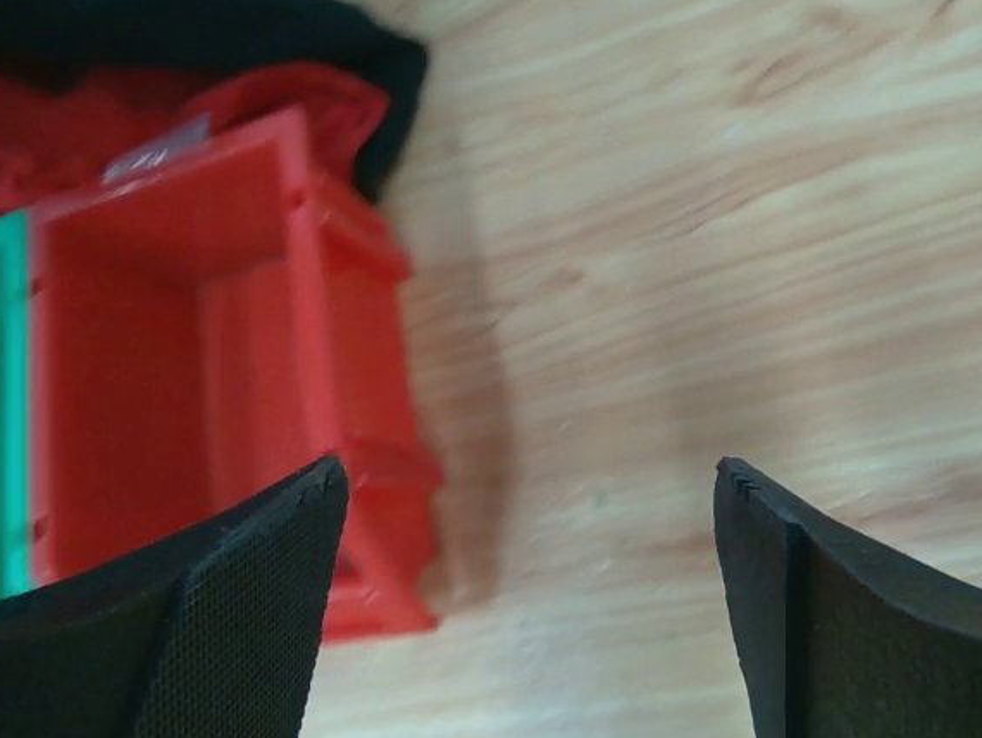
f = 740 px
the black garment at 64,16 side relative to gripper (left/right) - Left.
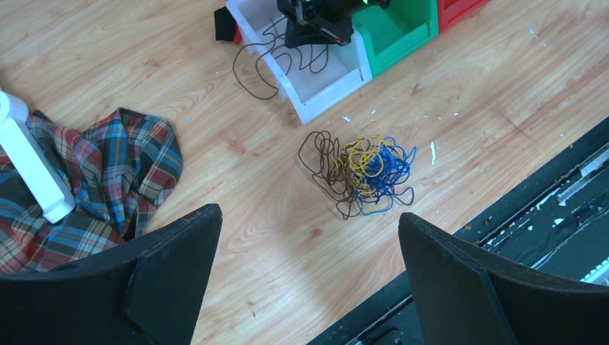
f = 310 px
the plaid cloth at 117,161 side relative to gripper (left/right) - Left.
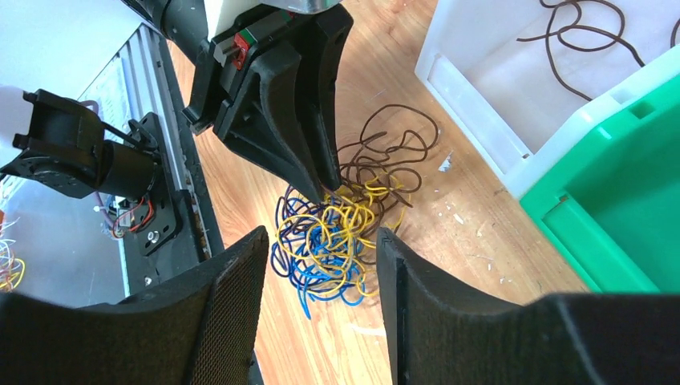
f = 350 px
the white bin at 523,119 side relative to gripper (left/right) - Right.
